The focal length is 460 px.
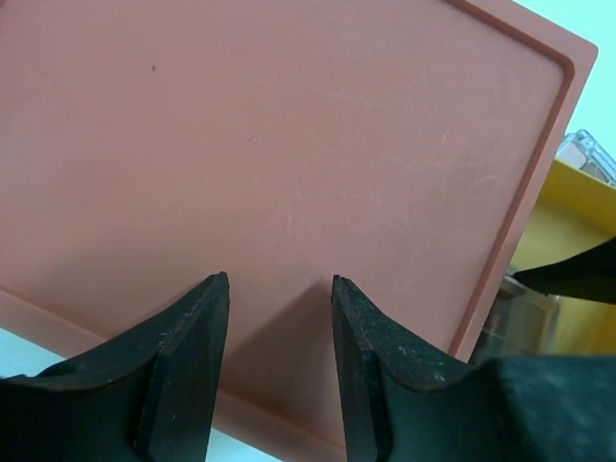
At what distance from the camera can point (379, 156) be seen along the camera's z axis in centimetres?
16.1

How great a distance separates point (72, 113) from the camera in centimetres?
15.1

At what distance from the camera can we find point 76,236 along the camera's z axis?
0.483ft

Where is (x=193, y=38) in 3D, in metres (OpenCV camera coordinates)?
(-0.040, -0.067, 0.157)

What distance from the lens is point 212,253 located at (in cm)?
15.2

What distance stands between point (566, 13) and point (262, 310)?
33.1 centimetres

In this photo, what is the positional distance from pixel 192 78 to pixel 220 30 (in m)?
0.020

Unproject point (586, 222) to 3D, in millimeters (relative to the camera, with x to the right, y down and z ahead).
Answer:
(195, -6, 320)

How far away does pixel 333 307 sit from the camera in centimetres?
14.4

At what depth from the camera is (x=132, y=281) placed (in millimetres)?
148

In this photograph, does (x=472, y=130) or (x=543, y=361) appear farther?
(x=472, y=130)

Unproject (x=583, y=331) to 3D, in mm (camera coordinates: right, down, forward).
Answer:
(190, 69, 316)

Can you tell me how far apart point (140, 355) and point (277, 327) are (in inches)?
2.91

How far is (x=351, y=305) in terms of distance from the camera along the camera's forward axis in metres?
0.115

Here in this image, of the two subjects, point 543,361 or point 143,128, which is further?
point 143,128

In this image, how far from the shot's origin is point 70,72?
0.152 m

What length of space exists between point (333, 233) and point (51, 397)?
117mm

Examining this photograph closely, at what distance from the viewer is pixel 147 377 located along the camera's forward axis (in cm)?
7.7

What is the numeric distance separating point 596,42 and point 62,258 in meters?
0.378

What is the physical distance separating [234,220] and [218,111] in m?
0.038
